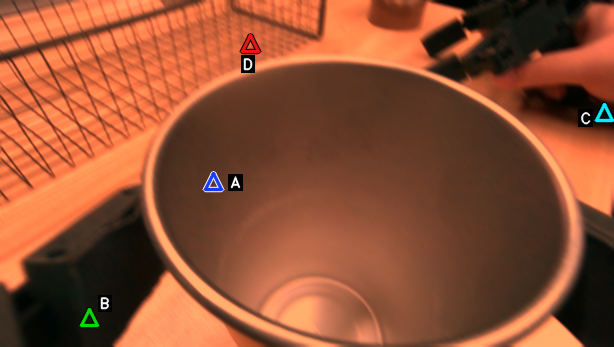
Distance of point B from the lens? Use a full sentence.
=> The distance between the camera and point B comes out to 0.059 metres.
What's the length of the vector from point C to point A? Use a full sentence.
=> A string stretched from point C to point A would measure 0.359 metres.
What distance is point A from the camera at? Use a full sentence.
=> The camera sees point A at a depth of 0.088 metres.
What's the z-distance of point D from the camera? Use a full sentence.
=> The depth of point D is 0.363 metres.
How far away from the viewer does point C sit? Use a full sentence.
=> Relative to the camera, point C sits at a depth of 0.296 metres.
